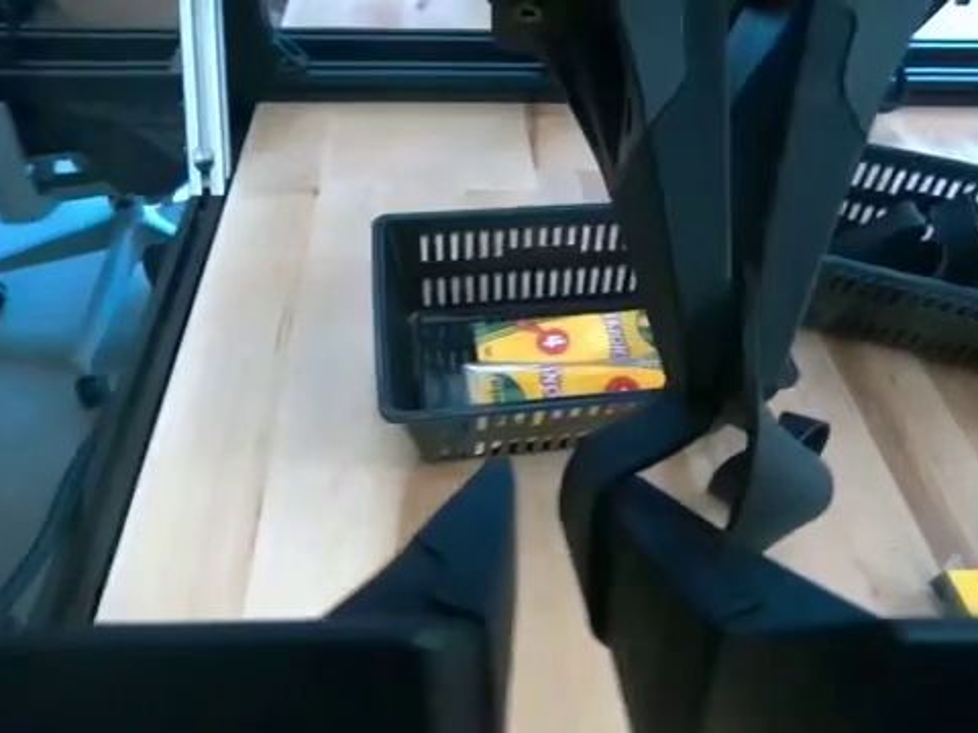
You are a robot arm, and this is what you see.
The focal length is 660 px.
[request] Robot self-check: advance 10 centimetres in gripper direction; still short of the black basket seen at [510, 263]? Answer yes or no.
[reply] Yes.
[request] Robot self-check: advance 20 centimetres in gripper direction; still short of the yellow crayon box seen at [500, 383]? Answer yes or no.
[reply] No.
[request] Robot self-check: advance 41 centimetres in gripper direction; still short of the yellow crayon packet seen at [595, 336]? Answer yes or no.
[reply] No.
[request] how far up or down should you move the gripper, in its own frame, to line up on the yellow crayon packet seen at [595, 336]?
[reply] 3.7 centimetres down.
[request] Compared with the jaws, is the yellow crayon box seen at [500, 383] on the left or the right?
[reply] Left!
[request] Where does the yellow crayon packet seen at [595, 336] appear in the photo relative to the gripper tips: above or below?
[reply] Above.
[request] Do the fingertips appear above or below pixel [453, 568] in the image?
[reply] Above.
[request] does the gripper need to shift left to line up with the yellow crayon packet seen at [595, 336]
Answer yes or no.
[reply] No.
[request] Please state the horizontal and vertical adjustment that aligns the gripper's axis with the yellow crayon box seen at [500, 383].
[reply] 1.1 centimetres left / 4.7 centimetres down.
